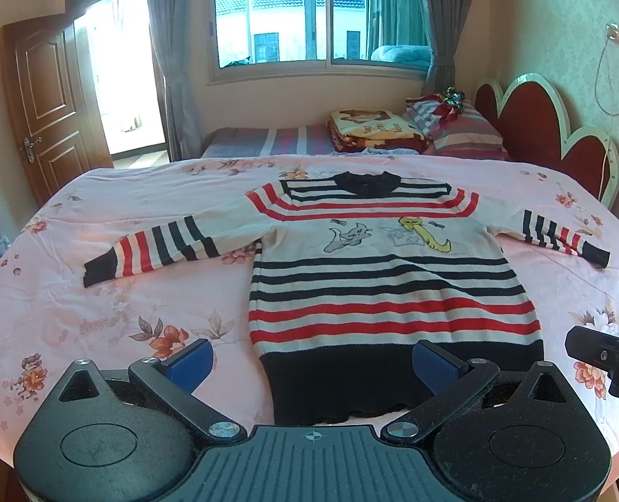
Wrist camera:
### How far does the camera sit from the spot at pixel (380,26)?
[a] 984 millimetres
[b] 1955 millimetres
b

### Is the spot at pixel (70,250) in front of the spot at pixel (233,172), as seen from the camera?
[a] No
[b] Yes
b

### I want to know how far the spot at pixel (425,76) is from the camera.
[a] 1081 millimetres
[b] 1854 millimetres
b

